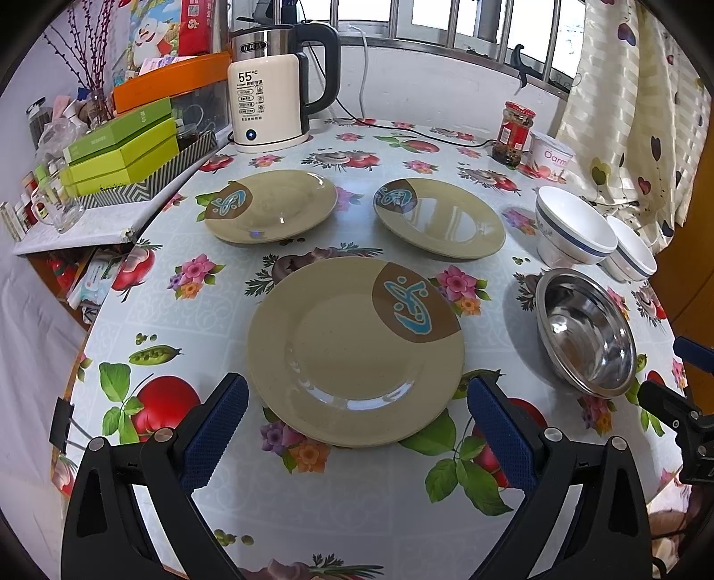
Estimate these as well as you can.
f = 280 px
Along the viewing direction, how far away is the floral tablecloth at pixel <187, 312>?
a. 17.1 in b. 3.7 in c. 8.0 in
c
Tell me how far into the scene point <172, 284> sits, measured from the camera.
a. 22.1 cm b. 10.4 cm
a
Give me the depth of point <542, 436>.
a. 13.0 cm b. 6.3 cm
b
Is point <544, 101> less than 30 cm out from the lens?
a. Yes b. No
b
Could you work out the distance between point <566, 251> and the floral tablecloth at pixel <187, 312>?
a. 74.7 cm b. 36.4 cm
b
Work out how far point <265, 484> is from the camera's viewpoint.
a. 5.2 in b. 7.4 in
a
